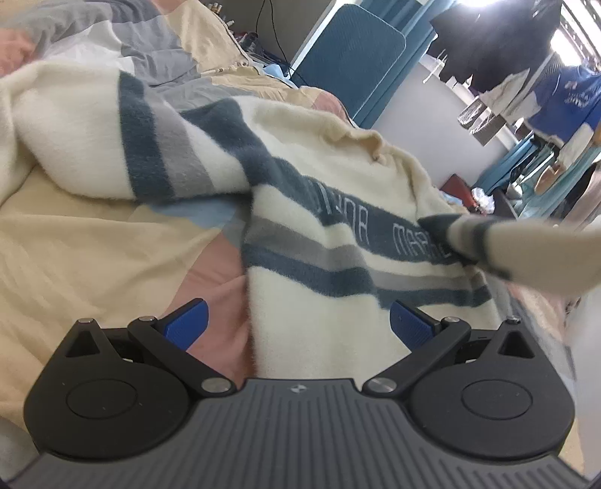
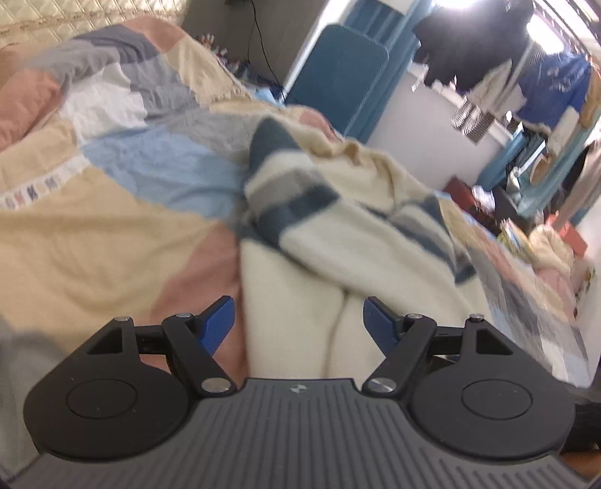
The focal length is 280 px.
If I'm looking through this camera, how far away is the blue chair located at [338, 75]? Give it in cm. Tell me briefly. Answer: Around 116.3cm.
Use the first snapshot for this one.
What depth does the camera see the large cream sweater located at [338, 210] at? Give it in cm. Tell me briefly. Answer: Around 30.3cm.
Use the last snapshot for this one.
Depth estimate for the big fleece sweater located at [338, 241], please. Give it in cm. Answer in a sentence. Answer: That's 32.4cm.
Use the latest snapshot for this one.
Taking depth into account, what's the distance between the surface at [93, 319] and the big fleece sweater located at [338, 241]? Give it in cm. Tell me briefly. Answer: Somewhere around 26.4cm.
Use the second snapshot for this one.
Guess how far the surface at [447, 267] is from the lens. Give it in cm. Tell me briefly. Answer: Approximately 39.4cm.
